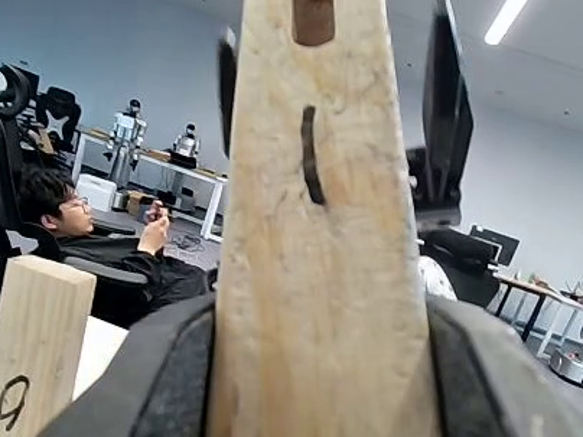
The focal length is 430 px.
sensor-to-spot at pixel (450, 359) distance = 66 millimeters
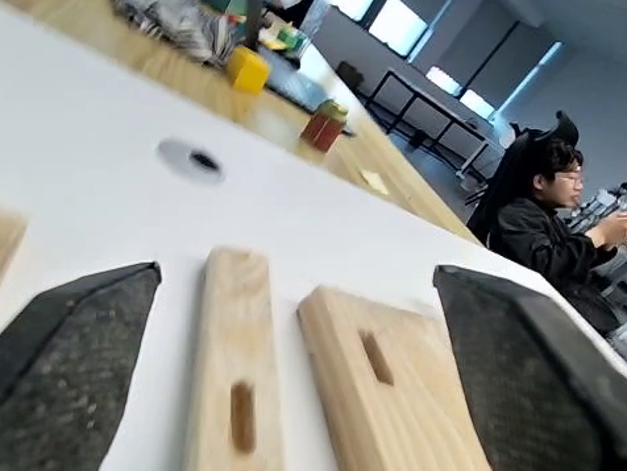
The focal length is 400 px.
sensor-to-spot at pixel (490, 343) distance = 74 millimeters
